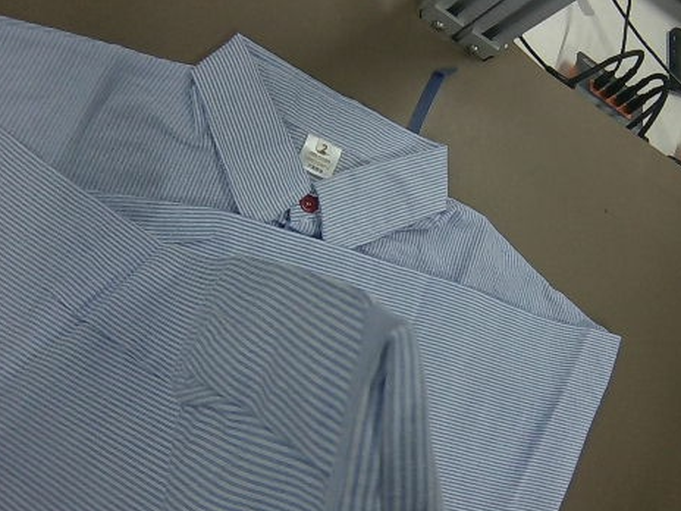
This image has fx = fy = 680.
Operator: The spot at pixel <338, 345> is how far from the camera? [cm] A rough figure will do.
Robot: 20 cm
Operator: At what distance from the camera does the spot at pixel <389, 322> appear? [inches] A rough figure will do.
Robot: 8 in
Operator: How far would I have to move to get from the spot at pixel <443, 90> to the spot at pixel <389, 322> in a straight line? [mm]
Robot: 353 mm
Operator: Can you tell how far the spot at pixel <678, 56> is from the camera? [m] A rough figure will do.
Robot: 0.75 m
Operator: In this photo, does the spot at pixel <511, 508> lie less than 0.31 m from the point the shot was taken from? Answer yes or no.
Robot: No
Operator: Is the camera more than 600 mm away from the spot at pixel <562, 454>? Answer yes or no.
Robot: No
